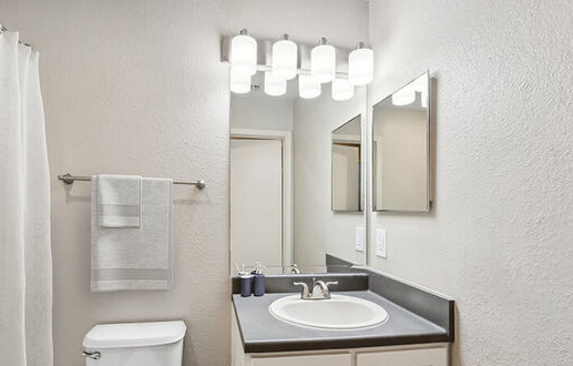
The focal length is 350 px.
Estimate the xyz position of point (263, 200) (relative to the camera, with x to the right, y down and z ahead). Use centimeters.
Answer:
(-12, 9, 178)

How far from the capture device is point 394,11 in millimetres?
1727

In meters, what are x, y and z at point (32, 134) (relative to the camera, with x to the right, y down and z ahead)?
(-0.99, -0.19, 1.34)

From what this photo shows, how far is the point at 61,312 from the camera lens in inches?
60.3

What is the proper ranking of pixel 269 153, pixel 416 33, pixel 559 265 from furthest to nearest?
pixel 269 153
pixel 416 33
pixel 559 265

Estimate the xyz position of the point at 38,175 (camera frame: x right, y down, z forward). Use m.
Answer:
(-0.96, -0.03, 1.32)

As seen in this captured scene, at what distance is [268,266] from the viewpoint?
178 cm

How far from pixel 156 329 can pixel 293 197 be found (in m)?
0.88

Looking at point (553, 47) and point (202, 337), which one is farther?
point (202, 337)

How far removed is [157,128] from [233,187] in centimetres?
46

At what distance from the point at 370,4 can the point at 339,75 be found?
0.43 meters

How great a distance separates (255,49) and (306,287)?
45.4 inches

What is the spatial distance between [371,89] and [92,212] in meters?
1.49

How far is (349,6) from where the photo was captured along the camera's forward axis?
1957mm

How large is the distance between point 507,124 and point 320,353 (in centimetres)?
89

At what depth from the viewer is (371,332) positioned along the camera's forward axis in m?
1.20

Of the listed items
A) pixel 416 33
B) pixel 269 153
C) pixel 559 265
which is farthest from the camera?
pixel 269 153

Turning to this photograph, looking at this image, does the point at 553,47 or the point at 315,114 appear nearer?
the point at 553,47

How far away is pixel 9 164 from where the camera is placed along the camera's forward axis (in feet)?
3.65

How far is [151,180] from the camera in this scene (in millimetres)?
1592

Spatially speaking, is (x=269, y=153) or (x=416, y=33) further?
(x=269, y=153)

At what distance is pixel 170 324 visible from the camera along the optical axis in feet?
5.17

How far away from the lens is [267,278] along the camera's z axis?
174 cm
